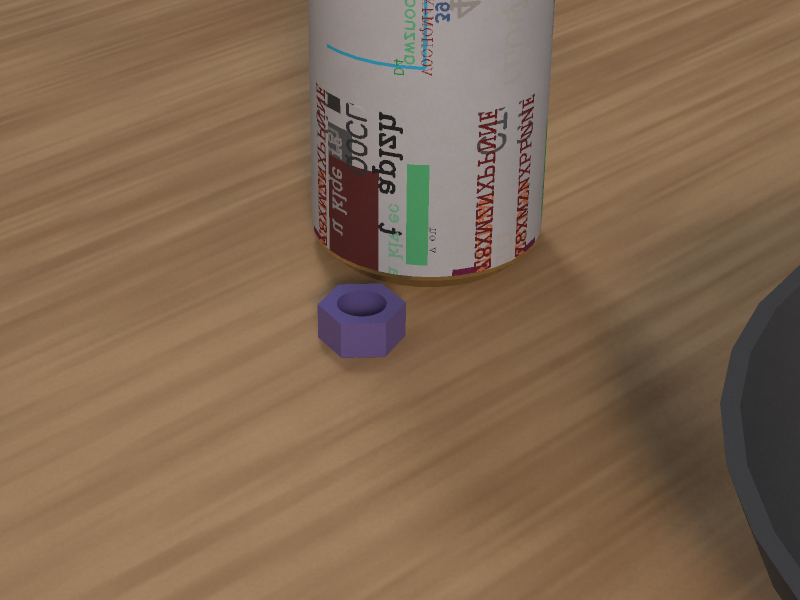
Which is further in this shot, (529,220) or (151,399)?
(529,220)

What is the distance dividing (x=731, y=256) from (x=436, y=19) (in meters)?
0.097

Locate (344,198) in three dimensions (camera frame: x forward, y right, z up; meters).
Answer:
(0.371, -0.012, 0.022)

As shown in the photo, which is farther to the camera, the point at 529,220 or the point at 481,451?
the point at 529,220

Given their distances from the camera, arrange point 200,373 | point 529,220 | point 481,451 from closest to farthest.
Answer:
point 481,451, point 200,373, point 529,220

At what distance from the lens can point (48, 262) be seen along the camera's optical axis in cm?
38.6

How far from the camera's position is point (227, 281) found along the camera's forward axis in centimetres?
38.0

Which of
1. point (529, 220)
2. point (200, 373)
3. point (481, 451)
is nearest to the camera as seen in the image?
point (481, 451)

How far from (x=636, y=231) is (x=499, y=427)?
3.47 inches

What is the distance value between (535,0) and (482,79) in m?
0.020

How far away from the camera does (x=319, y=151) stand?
1.226 feet

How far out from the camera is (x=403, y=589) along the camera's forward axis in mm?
291

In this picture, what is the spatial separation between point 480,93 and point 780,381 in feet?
0.334

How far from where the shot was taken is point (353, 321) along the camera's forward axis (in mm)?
349

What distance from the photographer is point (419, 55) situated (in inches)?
13.60

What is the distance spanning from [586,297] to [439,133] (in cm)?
5.2

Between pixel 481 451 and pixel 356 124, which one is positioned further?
pixel 356 124

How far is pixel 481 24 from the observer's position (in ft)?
1.128

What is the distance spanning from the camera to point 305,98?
0.464 metres

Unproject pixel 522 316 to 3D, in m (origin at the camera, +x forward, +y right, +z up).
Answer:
(0.368, 0.027, -0.004)

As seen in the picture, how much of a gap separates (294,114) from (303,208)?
5.4cm

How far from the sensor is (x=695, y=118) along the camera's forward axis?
0.456 meters

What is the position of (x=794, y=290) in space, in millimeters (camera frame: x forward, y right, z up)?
(287, 67, 2)
